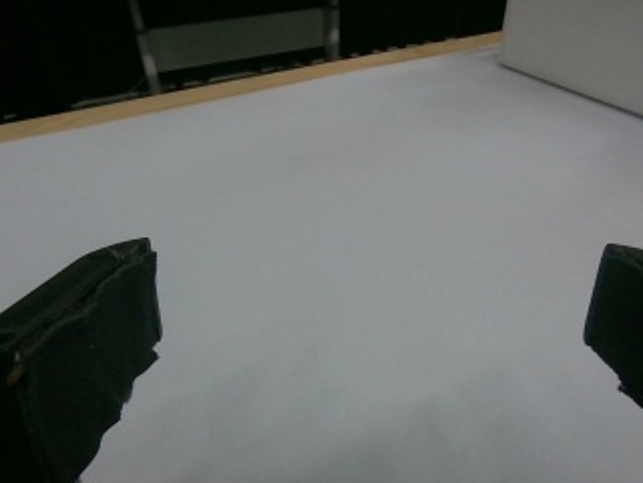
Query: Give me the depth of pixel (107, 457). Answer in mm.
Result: Around 164 millimetres.
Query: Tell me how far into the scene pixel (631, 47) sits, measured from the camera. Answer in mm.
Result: It's about 366 millimetres away.
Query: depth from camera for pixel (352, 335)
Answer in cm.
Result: About 20.5 centimetres.
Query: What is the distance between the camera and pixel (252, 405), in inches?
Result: The depth is 7.0 inches.
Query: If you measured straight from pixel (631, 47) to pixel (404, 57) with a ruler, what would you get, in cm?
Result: 27.0 centimetres
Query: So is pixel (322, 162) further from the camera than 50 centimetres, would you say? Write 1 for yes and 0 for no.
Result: 0
